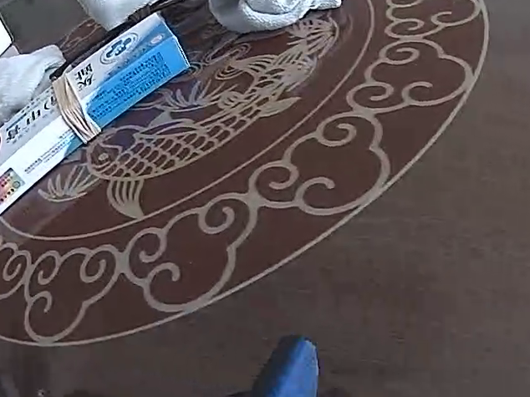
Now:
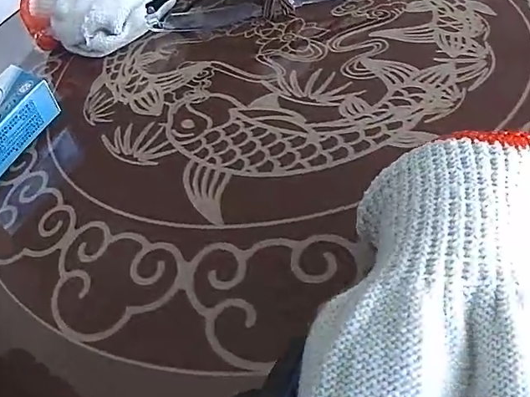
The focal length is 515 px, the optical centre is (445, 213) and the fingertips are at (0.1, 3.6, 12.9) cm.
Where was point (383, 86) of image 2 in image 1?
[250, 77]
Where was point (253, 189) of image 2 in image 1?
[162, 183]
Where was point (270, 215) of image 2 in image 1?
[178, 196]
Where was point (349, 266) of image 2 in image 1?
[244, 211]
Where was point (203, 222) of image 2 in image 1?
[128, 220]
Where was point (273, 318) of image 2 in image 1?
[192, 267]
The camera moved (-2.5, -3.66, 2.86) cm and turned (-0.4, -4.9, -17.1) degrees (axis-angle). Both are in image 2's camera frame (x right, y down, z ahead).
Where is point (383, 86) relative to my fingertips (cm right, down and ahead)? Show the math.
Same point in image 1: (250, 77)
Lens distortion: too large to triangulate
Depth by eye: about 20.6 cm
Right of the camera: about -2.6 cm
Down from the camera: about -5.2 cm
Offset = (right, down, depth) - fingertips = (-2.6, -5.2, 20.6) - (0.1, 3.6, 12.9) = (-2.7, -8.8, 7.7) cm
Is that point where the fingertips would close? no
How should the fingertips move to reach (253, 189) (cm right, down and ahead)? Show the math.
Same point in image 1: (162, 183)
Lens distortion: too large to triangulate
Depth by eye: about 16.9 cm
Right of the camera: about -6.6 cm
Down from the camera: about -0.8 cm
Offset = (right, down, depth) - fingertips = (-6.6, -0.8, 16.9) - (0.1, 3.6, 12.9) = (-6.7, -4.4, 4.0) cm
Is that point where the fingertips would close? no
